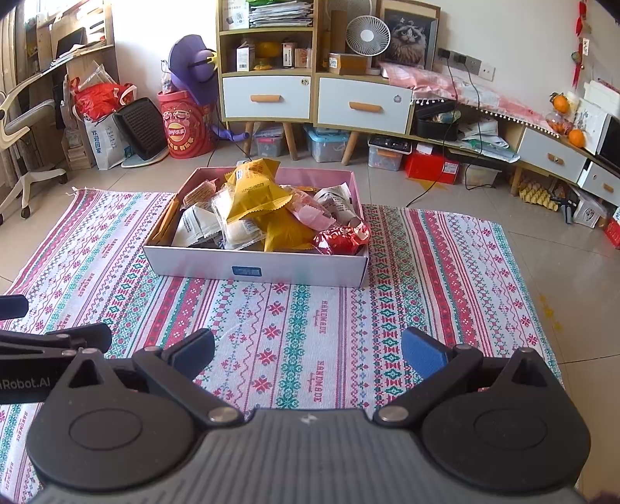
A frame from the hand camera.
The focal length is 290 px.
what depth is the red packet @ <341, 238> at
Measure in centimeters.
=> 29.7 centimeters
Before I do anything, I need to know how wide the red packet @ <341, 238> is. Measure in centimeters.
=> 3.2 centimeters
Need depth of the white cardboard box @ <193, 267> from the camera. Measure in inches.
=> 12.2 inches
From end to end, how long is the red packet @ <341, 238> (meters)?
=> 0.060 meters
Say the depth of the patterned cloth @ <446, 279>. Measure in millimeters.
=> 334 millimeters
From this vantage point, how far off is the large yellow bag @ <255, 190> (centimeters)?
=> 29.4 centimeters
